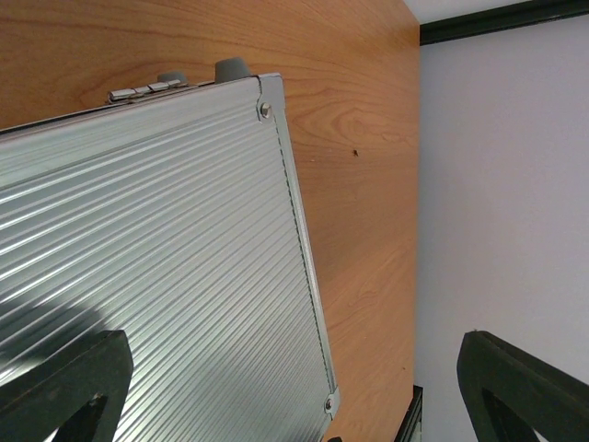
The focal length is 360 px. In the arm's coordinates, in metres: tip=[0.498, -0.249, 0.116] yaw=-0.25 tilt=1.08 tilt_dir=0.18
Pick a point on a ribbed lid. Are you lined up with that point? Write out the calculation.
Ribbed lid: at (156, 249)
Where the gripper would land if lowered vertically: (178, 324)
Offset right in the picture ~ -0.008 m
Offset up in the picture ~ 0.026 m
Picture right, in the arm's axes = (cos(yaw), sin(yaw)) = (cos(-0.25), sin(-0.25)) = (0.969, -0.247)
Picture up, in the arm's axes = (-sin(yaw), cos(yaw)) = (0.247, 0.969)
Move = offset right * picture right + offset up * picture up = -0.008 * (0.969, -0.247) + 0.026 * (0.247, 0.969) = (-0.001, 0.027) m
Target = tip + move = (0.498, -0.249) + (-0.001, 0.027) = (0.497, -0.222) m
Length of the move = sqrt((-0.001)**2 + 0.027**2) = 0.027 m
Lined up (within 0.02 m)? 0.027 >= 0.02, so no
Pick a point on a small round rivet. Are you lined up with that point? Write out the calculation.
Small round rivet: at (264, 110)
Where the gripper would land if lowered vertically: (178, 324)
Offset right in the picture ~ 0.044 m
Offset up in the picture ~ 0.077 m
Picture right, in the arm's axes = (cos(yaw), sin(yaw)) = (cos(-0.25), sin(-0.25)) = (0.969, -0.247)
Picture up, in the arm's axes = (-sin(yaw), cos(yaw)) = (0.247, 0.969)
Move = offset right * picture right + offset up * picture up = 0.044 * (0.969, -0.247) + 0.077 * (0.247, 0.969) = (0.062, 0.064) m
Target = tip + move = (0.498, -0.249) + (0.062, 0.064) = (0.560, -0.185) m
Length of the move = sqrt(0.062**2 + 0.064**2) = 0.089 m
Lined up (within 0.02 m)? 0.089 >= 0.02, so no
